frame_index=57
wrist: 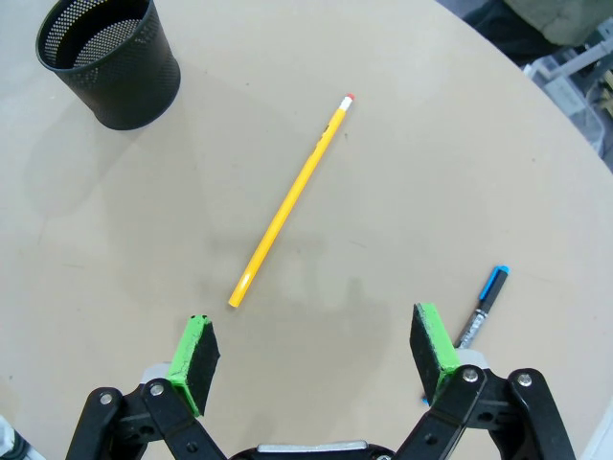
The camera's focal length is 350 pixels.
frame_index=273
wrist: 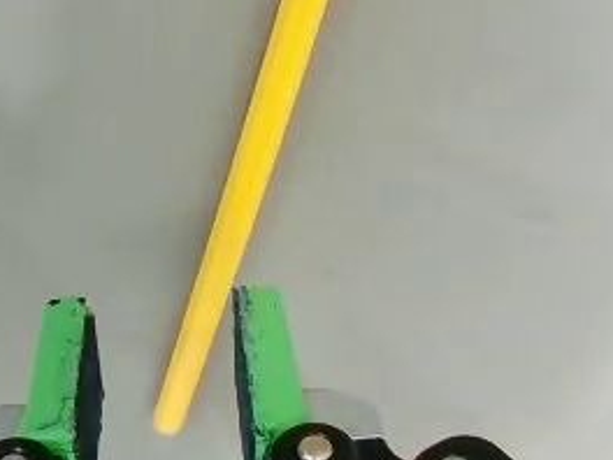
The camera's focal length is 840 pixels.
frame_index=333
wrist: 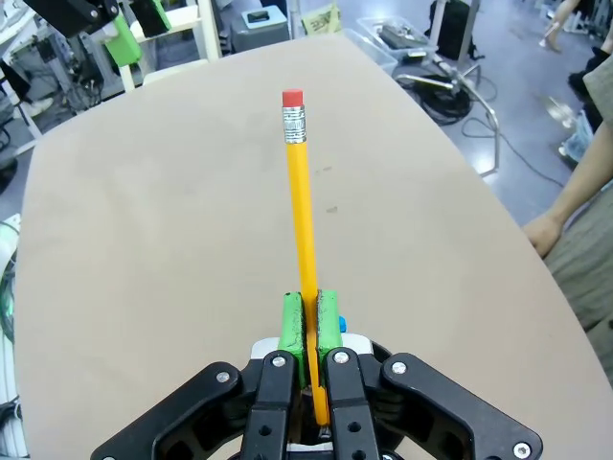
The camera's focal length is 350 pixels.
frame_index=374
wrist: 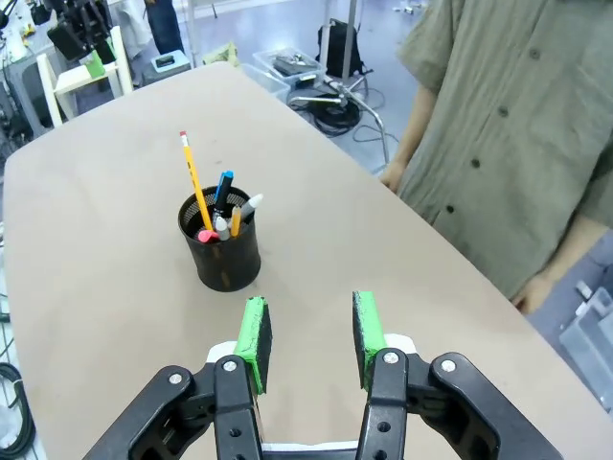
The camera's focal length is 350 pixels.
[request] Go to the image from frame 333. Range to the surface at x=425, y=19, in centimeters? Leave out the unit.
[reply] 228.5
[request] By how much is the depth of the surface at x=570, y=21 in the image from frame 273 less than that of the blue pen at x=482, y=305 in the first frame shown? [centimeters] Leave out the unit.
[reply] 11.2
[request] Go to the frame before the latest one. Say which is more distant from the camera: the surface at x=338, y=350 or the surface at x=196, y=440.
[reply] surface at x=338, y=350
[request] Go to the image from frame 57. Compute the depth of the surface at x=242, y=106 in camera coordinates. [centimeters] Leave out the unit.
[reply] 25.4
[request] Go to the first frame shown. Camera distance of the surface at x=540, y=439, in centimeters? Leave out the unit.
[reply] 6.1
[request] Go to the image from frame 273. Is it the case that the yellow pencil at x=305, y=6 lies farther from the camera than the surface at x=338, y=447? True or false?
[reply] True
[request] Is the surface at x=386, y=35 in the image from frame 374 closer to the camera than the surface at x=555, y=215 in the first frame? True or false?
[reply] False
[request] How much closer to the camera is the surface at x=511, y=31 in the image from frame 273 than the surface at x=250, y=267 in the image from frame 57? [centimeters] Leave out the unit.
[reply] 8.9
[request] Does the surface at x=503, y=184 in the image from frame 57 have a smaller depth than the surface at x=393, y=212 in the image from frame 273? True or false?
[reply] False
